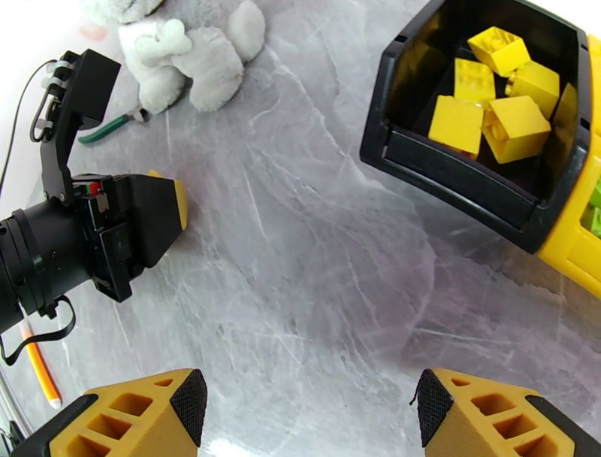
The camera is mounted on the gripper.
Of the point at (92, 410) and the point at (49, 304), the one with the larger depth is the point at (49, 304).
The camera's distance to the point at (368, 45) is greater than its distance to the point at (496, 98) by 2.3 inches.
Relative to the camera, the point at (469, 164) sits at a depth of 5.8 inches.
The actual distance between the point at (92, 410) and the point at (344, 31) is close to 13.4 inches.
The camera's distance to the point at (221, 88) comes out to 9.9 inches.
